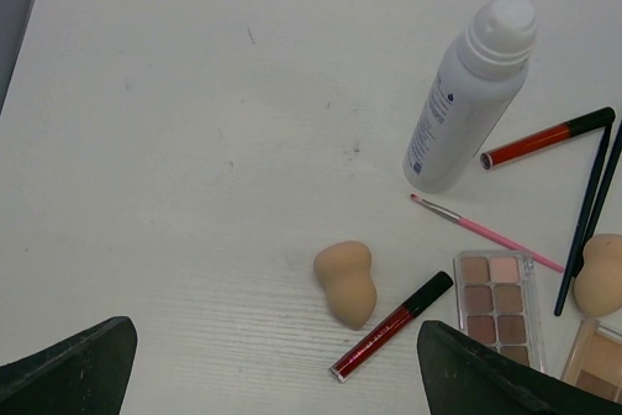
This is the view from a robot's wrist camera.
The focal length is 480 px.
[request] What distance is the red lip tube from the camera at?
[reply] 322 mm
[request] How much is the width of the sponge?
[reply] 33 mm
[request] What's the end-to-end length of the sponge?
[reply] 59 mm
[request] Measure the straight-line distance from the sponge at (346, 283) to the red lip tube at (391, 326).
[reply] 44 mm
